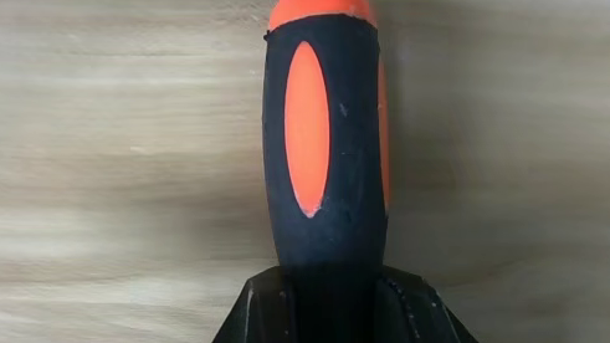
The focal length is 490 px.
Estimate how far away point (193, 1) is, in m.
0.115
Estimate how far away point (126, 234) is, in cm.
11.4
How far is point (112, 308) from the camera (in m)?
0.112
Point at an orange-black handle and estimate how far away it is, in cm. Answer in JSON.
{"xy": [323, 107], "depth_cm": 8.5}
